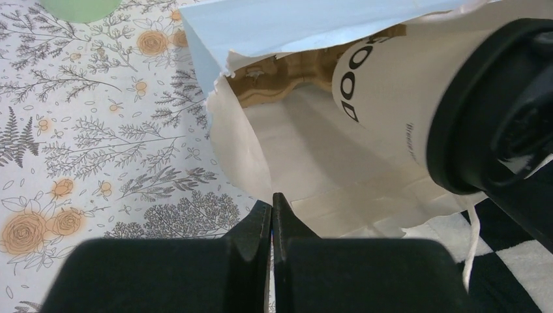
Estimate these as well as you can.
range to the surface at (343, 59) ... 201 mm.
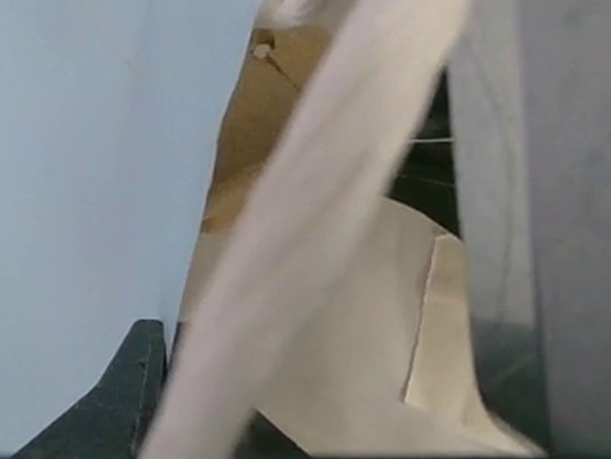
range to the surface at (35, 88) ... 224 mm.
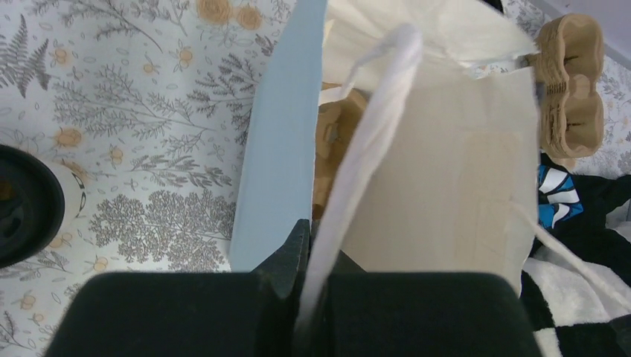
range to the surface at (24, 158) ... 221 mm.
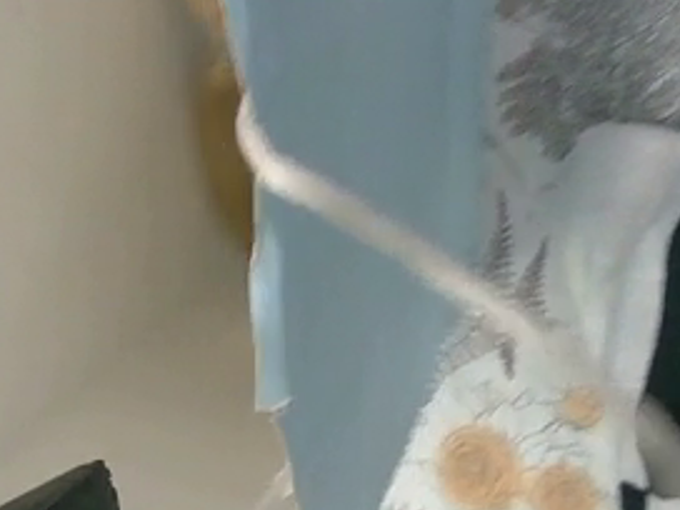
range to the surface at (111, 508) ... 145 mm.
